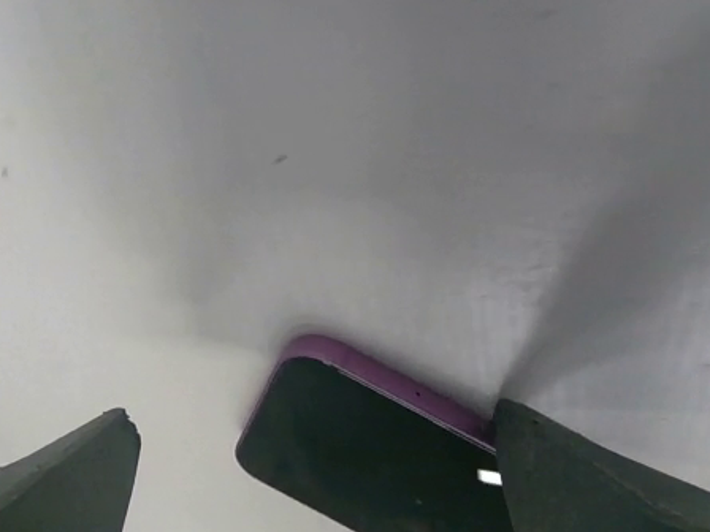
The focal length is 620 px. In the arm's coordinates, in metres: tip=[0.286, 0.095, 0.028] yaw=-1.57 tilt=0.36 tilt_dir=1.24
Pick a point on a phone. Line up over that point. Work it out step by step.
Phone: at (366, 445)
Going straight down, the gripper lands at: (334, 375)
Gap right in the image ≈ 0.010 m
Gap up in the image ≈ -0.025 m
Image right, in the arm's axes = (cos(yaw), sin(yaw)) = (cos(-1.57), sin(-1.57)) = (0.001, -1.000)
Image up, in the arm's axes = (-sin(yaw), cos(yaw)) = (1.000, 0.001)
Move = gap right × image right + gap up × image up = 0.010 × (0.001, -1.000) + (-0.025) × (1.000, 0.001) = (-0.025, -0.010) m
Goal = tip + move = (0.286, 0.095) + (-0.025, -0.010) = (0.261, 0.085) m
Length of the move = √((-0.025)² + (-0.010)²) = 0.027 m
Lined up already (within 0.02 m)? 0.027 ≥ 0.02, so no
